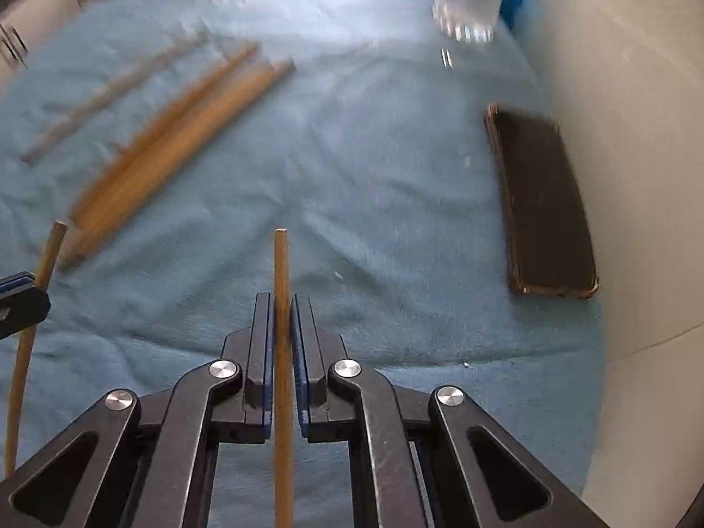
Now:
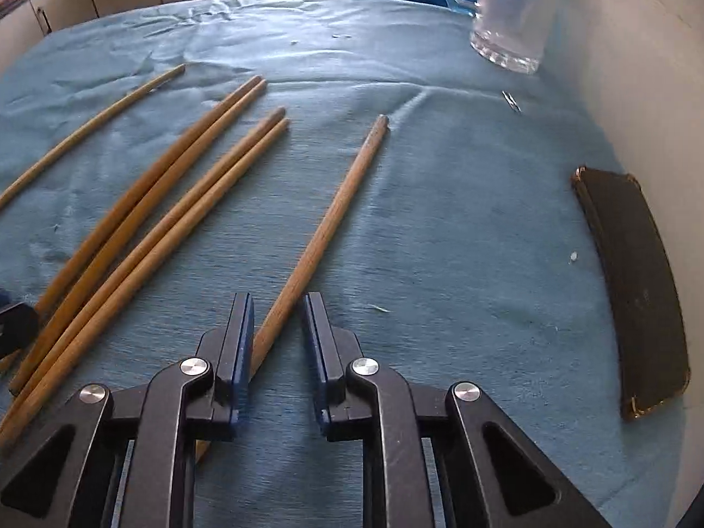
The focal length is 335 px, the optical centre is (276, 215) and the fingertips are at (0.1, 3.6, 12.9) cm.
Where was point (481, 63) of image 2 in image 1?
[434, 32]
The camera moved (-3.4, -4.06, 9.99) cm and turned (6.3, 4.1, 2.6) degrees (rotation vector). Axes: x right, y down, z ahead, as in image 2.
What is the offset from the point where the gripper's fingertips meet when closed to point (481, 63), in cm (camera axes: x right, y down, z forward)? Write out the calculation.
Same point in image 1: (434, 32)
Lens distortion: too large to triangulate
Depth by eye ≈ 23.1 cm
Right of the camera ≈ 18.0 cm
Down from the camera ≈ -13.4 cm
From the fingertips = (right, down, depth) − fingertips = (18.0, -13.4, 23.1) − (0.1, 3.6, 12.9) = (17.9, -17.0, 10.2) cm
Would closing now pinch that exact spot? no
